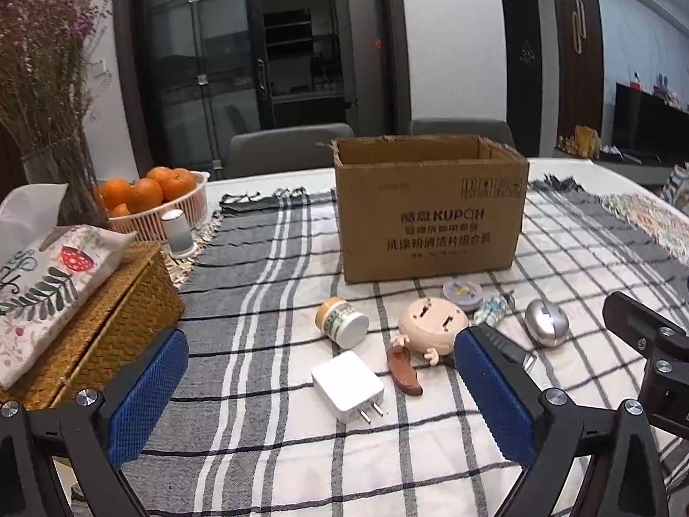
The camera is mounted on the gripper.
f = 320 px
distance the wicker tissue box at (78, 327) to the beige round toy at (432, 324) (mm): 321
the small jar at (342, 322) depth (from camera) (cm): 29
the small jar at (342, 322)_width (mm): 38
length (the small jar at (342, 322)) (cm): 6
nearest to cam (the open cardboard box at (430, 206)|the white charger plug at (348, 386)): white charger plug
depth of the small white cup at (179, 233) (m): 0.49
